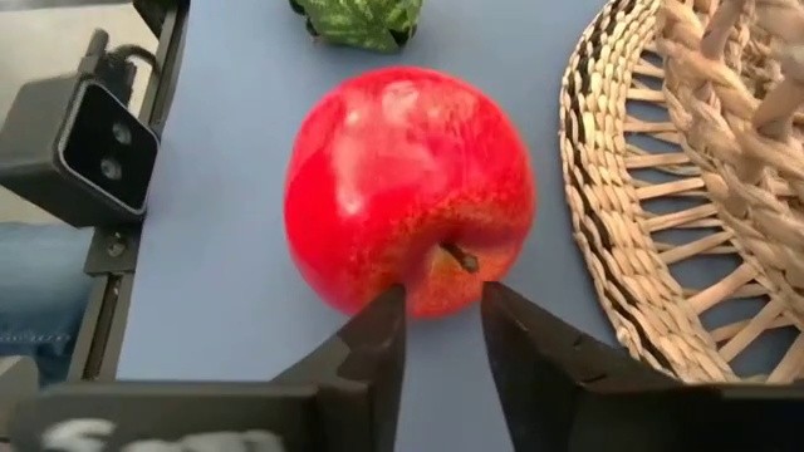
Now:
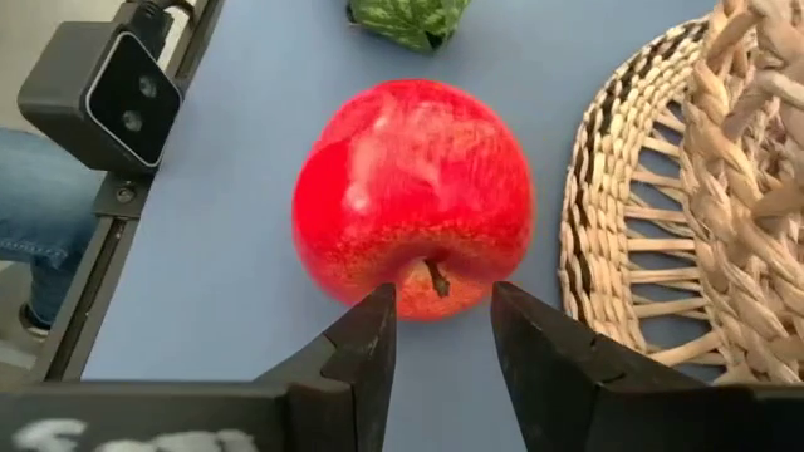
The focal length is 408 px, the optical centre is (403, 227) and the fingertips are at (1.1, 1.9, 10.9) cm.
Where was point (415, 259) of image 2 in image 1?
[431, 245]
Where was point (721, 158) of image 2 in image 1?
[708, 80]
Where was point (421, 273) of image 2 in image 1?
[441, 258]
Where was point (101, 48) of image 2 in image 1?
[66, 99]
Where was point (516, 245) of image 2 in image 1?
[526, 199]
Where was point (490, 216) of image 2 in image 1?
[493, 173]
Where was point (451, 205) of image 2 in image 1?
[450, 176]
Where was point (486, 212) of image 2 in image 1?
[488, 171]
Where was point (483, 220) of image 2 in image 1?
[487, 179]
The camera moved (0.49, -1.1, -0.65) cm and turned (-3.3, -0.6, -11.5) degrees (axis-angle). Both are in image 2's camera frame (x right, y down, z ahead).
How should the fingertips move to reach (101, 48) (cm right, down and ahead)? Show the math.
In image 1: (66, 99)
Lens distortion: small
Corrected for the turn = (66, 99) rotated by (3.3, 0.6, 11.5) degrees = (100, 8)
Parallax in y = 8 - 48 = -40 px
Pixels from centre = 8 - 227 = -219 px
Depth = (focal length × move down - pixels from centre × move ahead) / parallax = (408 × (-1.1) - (-219) × (-0.65)) / (-40) = (-448.8 - 142.35) / (-40) = -591.15 / (-40) = 14.8 cm
Right of the camera ≈ -11.1 cm
Down from the camera ≈ -6.6 cm
From the fingertips = (right, down, depth) - fingertips = (-11.1, -6.6, 14.8) - (1.1, 1.9, 10.9) = (-12.2, -8.5, 3.9) cm
Between the fingers? no
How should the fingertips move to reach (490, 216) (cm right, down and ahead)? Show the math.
In image 1: (493, 173)
Lens distortion: small
Corrected for the turn = (493, 173) rotated by (3.3, 0.6, 11.5) degrees = (510, 169)
Parallax in y = 169 - 216 = -47 px
Pixels from centre = 169 - 227 = -58 px
Depth = (focal length × move down - pixels from centre × move ahead) / parallax = (408 × (-1.1) - (-58) × (-0.65)) / (-47) = (-448.8 - 37.7) / (-47) = -486.5 / (-47) = 10.4 cm
Right of the camera = (x - centre x) × depth / focal length = (490 - 403) × 10.4 / 408 = 2.2 cm
Down from the camera = (y - centre y) × depth / focal length = (216 - 227) × 10.4 / 408 = -0.3 cm
From the fingertips = (right, down, depth) - fingertips = (2.2, -0.3, 10.4) - (1.1, 1.9, 10.9) = (1.1, -2.2, -0.5) cm
Between the fingers? no
